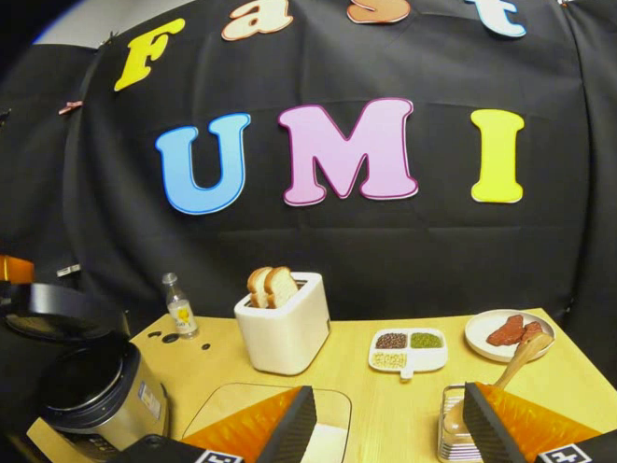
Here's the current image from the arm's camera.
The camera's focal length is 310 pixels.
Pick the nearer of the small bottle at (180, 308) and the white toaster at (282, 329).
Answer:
white toaster
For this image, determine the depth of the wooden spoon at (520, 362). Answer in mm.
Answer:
245
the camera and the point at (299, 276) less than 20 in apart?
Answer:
nope
